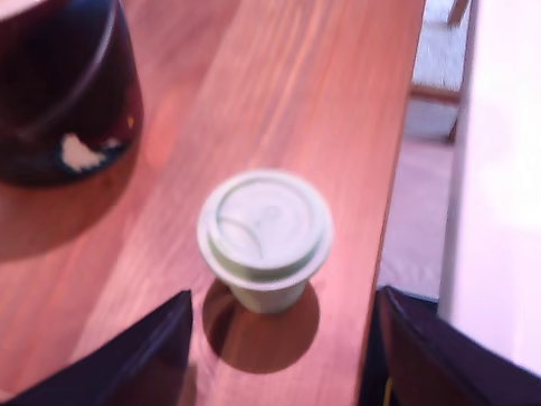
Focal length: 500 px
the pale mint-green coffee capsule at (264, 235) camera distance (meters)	0.131
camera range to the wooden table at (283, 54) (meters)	0.224
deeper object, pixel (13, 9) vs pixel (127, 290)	pixel (127, 290)
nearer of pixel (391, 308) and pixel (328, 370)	pixel (391, 308)
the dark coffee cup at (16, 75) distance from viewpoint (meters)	0.136
